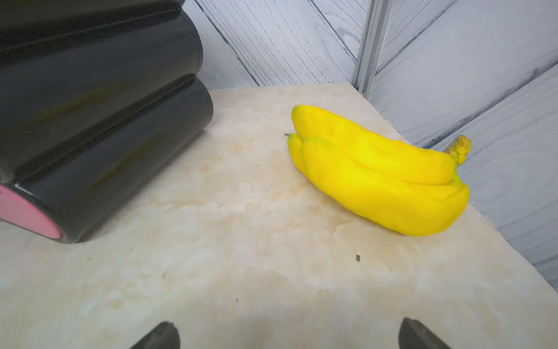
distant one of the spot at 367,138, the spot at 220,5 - The spot at 220,5.
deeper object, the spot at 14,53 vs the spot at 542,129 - The spot at 542,129.
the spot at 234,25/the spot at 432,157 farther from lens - The spot at 234,25.
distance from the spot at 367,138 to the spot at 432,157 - 5.0cm.
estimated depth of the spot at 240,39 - 40.6cm.
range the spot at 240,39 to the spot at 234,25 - 2.0cm.
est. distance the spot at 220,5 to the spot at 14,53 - 29.6cm.
